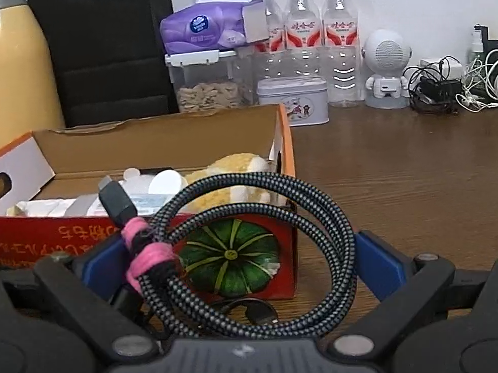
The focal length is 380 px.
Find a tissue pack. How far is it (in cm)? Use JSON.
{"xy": [205, 26], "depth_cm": 51.8}
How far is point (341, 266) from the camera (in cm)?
12.7
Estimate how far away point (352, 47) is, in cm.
59.5
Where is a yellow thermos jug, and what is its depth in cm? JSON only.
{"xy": [8, 67], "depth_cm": 45.9}
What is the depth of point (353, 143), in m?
0.470
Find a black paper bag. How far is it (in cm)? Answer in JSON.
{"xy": [98, 3], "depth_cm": 55.4}
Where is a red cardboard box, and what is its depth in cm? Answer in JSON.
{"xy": [45, 163], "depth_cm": 44.9}
